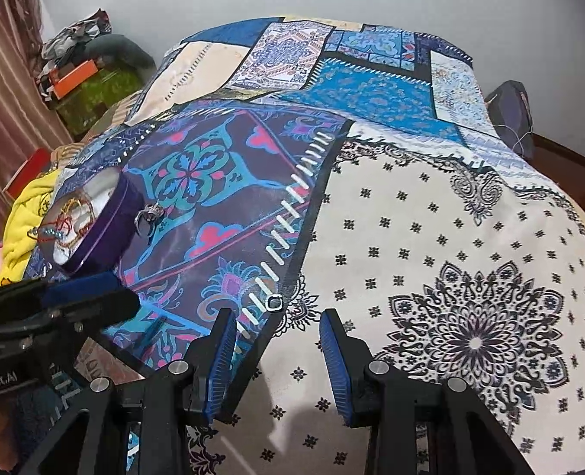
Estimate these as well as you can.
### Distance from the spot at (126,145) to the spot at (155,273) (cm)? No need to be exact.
Roughly 19 centimeters in a straight line.

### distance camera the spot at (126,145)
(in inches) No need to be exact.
Depth: 10 inches.

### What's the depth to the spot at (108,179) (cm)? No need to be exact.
It's about 18 centimeters away.

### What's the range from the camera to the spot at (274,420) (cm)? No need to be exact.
Estimated at 11 centimeters.

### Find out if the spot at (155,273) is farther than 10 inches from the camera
nope

